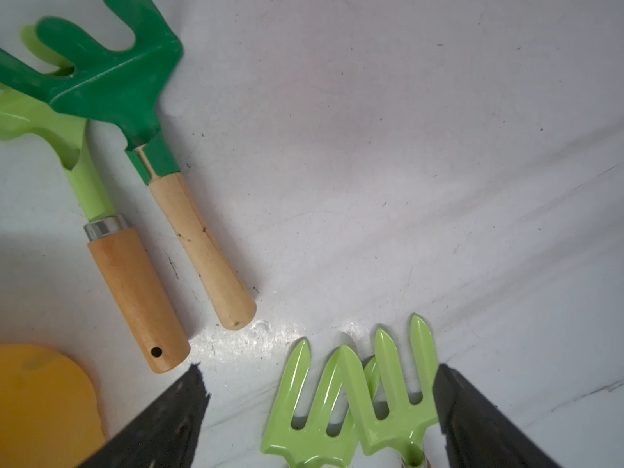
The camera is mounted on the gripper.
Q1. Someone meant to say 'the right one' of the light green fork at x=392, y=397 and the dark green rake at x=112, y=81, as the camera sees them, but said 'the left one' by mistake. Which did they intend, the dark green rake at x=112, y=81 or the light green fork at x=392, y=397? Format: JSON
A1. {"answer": "the light green fork"}

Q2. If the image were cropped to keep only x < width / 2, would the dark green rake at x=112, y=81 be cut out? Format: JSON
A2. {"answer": "no"}

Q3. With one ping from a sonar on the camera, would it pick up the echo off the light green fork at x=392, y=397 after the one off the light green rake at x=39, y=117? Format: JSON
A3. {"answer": "yes"}

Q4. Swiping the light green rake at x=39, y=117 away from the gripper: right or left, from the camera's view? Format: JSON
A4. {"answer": "left"}

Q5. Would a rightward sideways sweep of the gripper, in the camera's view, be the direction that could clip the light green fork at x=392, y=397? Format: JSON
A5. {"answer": "yes"}

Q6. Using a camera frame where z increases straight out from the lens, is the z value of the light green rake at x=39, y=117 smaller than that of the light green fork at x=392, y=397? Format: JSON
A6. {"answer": "yes"}

